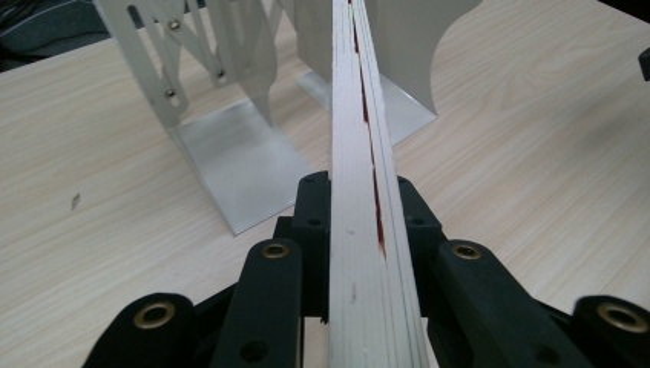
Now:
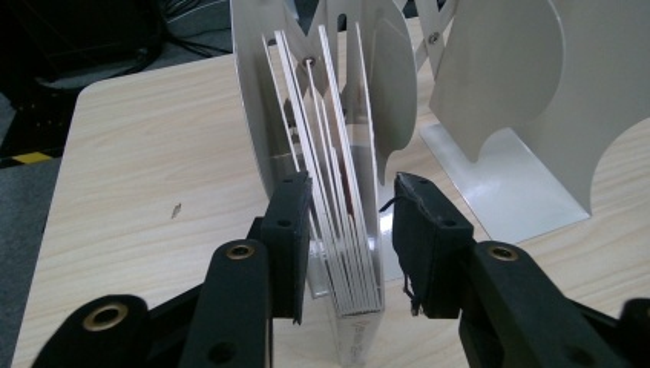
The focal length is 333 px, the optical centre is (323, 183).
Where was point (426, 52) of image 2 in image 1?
[281, 5]
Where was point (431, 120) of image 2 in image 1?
[304, 70]
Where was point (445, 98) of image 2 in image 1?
[307, 45]
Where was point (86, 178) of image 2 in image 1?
out of view
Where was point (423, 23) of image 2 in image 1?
out of view
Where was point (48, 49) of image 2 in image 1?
out of view
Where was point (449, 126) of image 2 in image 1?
[317, 68]
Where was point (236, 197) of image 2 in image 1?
[137, 173]
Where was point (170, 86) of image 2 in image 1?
[29, 86]
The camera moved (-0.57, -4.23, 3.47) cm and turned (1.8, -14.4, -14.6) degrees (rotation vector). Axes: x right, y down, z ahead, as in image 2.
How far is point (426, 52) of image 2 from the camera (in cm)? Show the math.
Same point in image 1: (281, 5)
Lens distortion: small
Corrected for the turn = (281, 5) rotated by (-1.8, 14.4, 14.6) degrees = (409, 21)
Parallax in y = 21 - 52 = -31 px
Pixels from centre = 21 - 183 = -162 px
Depth = (focal length * move down - pixels from centre * move ahead) / parallax = (333 * (-4.23) - (-162) * 3.47) / (-31) = (-1408.59 - (-562.14)) / (-31) = -846.45 / (-31) = 27.3 cm
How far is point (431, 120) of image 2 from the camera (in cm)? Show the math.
Same point in image 1: (304, 70)
Lens distortion: small
Corrected for the turn = (304, 70) rotated by (-1.8, 14.4, 14.6) degrees = (416, 88)
Parallax in y = 88 - 120 = -32 px
Pixels from centre = 88 - 183 = -95 px
Depth = (focal length * move down - pixels from centre * move ahead) / parallax = (333 * (-4.23) - (-95) * 3.47) / (-32) = (-1408.59 - (-329.65)) / (-32) = -1078.94 / (-32) = 33.7 cm
